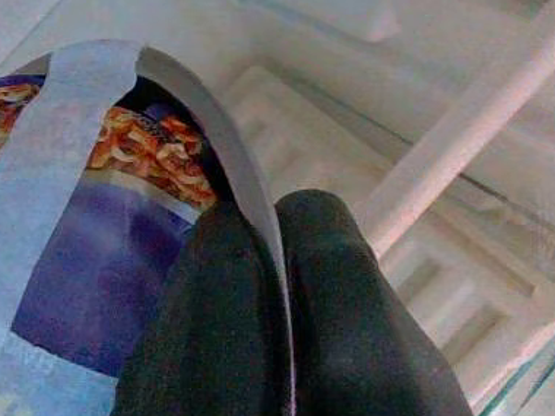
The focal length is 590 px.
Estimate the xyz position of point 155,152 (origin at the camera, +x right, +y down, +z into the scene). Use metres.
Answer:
(-0.023, -0.010, 0.110)

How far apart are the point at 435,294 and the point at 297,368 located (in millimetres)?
233

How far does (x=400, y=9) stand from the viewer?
18.2cm

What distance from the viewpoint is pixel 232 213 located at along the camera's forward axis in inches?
3.50

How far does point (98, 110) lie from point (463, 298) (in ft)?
0.71

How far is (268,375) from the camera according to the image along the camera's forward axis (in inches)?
2.44

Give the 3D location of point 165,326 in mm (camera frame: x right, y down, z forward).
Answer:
(-13, 13, 66)

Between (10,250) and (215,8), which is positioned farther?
(215,8)

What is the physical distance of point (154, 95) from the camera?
116 mm

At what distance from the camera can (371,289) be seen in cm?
7.0

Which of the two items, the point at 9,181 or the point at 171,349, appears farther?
the point at 9,181

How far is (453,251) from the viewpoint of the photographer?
0.29 m

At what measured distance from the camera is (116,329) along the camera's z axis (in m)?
0.10

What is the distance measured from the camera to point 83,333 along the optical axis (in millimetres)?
97

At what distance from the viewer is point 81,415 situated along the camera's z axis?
3.76 inches

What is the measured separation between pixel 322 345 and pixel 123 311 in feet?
0.15

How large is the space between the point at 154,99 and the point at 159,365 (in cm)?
6.8

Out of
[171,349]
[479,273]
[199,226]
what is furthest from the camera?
[479,273]

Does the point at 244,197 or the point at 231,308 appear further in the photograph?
the point at 244,197

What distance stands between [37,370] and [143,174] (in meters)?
0.04

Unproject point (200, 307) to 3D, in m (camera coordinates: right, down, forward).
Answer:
(-0.009, 0.011, 0.066)

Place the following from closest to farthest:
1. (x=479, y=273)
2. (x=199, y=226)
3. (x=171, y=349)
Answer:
(x=171, y=349), (x=199, y=226), (x=479, y=273)

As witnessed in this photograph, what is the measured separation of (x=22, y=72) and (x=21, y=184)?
0.129 feet
